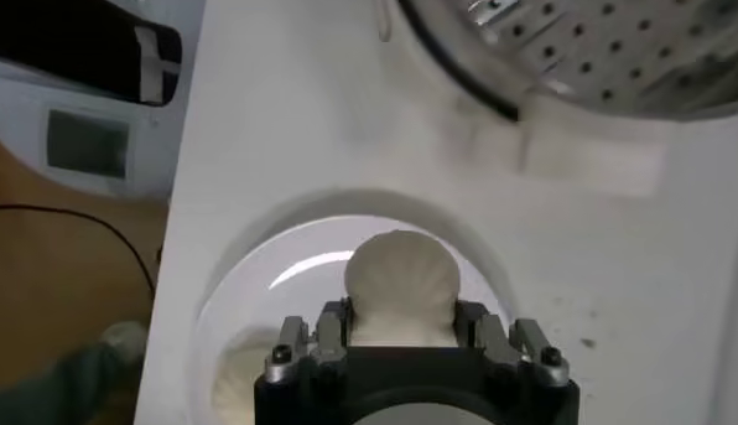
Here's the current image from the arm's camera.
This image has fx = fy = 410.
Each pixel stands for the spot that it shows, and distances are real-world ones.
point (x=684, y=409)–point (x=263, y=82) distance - 56.6 centimeters
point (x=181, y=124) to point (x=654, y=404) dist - 94.1 centimeters
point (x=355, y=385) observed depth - 14.1 centimeters
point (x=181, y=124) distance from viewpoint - 88.7 centimeters
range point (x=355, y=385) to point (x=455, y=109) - 32.4 centimeters
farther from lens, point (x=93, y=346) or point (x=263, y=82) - Point (x=93, y=346)
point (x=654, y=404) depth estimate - 42.7 centimeters
